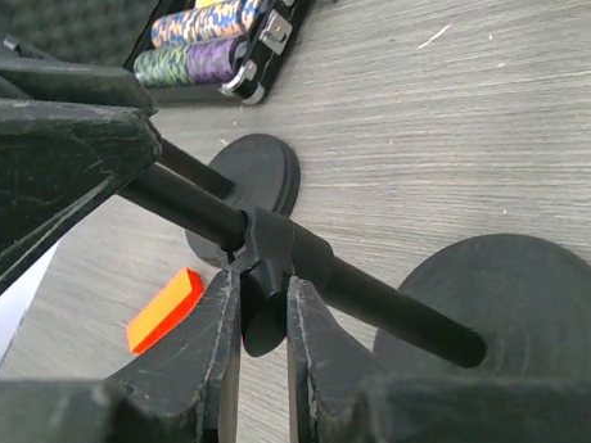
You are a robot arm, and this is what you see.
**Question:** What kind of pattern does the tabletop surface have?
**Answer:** It has fine streaks in shades of grey, like wood grain.

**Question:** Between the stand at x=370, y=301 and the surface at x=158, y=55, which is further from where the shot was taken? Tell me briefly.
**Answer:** The surface at x=158, y=55, I'd say.

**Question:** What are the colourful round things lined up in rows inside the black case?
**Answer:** They look like poker chips

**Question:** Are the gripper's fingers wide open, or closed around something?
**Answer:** Closed around a black part

